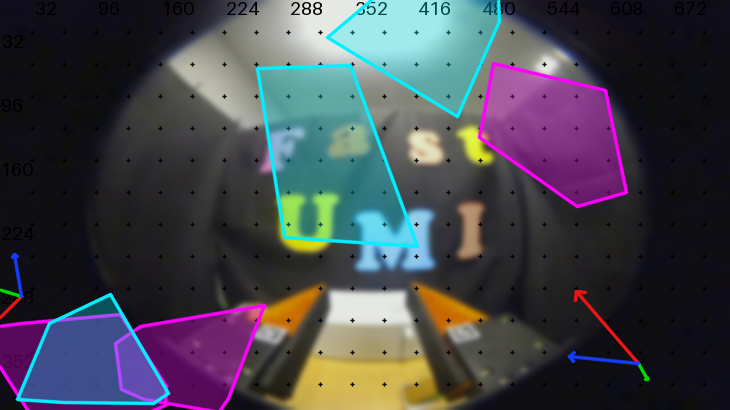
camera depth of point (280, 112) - 2065 mm
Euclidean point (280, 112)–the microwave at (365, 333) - 2895 mm
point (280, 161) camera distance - 915 mm
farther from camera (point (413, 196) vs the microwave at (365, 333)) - point (413, 196)
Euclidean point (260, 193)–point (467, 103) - 2627 mm
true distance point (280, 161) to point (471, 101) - 2445 mm
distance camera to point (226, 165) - 896 mm
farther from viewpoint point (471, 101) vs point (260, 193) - point (471, 101)
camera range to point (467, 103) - 1827 mm
